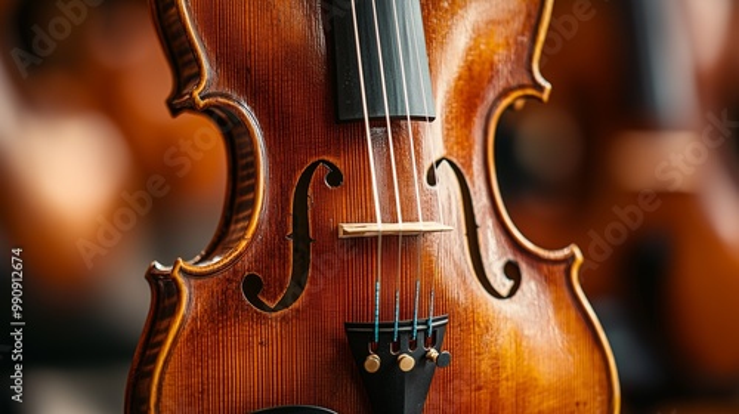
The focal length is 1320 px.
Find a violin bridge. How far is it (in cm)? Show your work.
Pixel: (390, 229)
Opposite edges: (339, 231), (453, 228)
Apparent size = √((453 − 339)² + (231 − 228)²) = 114 px
Actual size ≈ 4.5 cm
Distance from the camera = focal length × actual size / apparent size = 1320 × 4.5 / 114 = 52.1 cm
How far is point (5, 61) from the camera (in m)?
0.674
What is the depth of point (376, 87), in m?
0.538
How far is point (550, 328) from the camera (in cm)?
56.9
